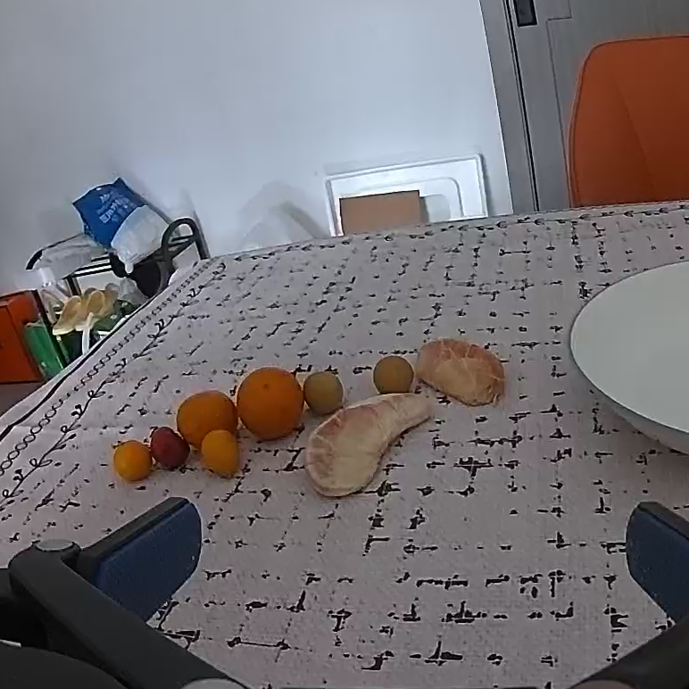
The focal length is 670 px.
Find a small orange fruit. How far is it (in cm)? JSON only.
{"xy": [269, 394], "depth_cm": 38.7}
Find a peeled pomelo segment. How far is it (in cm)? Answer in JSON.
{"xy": [348, 447], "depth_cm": 35.5}
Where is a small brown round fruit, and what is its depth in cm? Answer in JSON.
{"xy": [393, 374], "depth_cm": 41.5}
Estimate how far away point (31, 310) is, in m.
2.196
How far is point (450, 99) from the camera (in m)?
1.789
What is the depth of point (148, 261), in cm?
199.5
